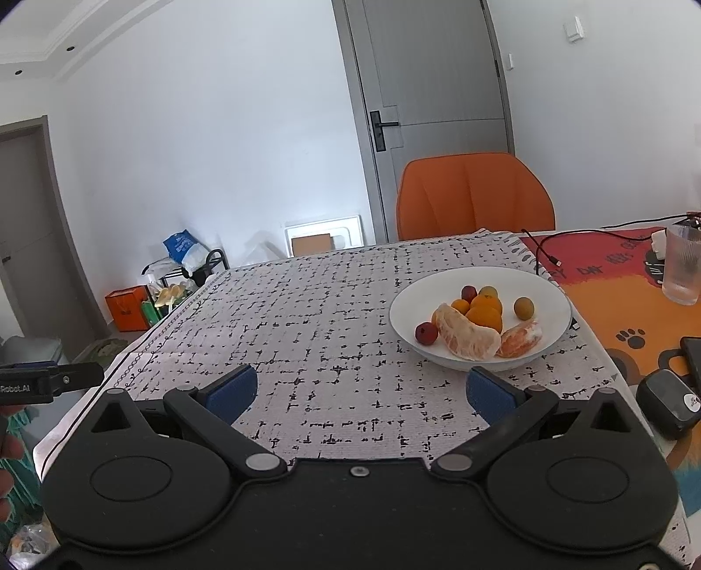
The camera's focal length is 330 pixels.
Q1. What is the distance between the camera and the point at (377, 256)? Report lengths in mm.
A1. 631

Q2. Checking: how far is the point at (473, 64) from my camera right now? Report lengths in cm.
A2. 142.5

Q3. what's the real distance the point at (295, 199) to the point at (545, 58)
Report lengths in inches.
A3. 60.7

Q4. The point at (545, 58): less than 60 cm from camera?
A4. no

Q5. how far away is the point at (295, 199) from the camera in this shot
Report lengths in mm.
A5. 1869

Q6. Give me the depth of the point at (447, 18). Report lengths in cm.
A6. 131.5

